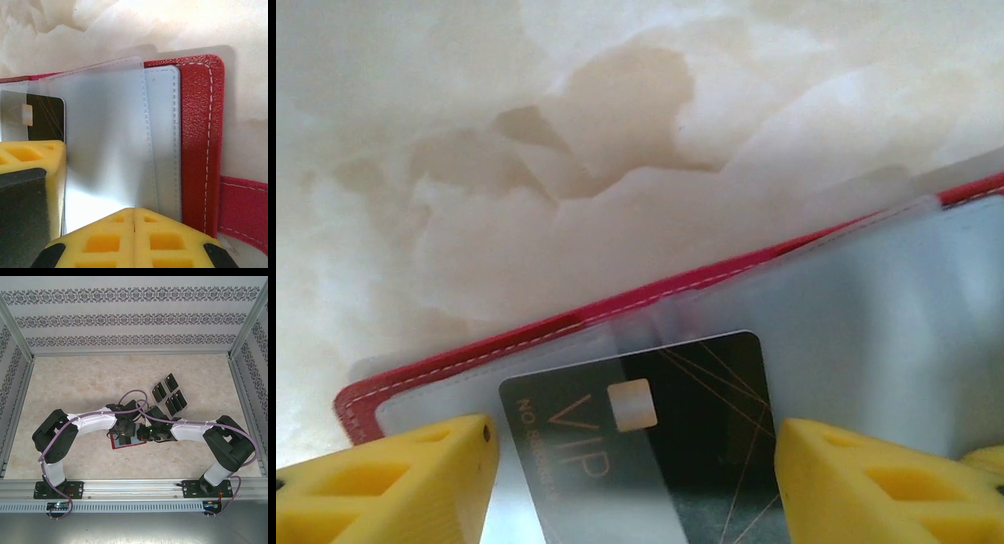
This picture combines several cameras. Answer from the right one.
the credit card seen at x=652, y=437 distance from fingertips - 4 mm
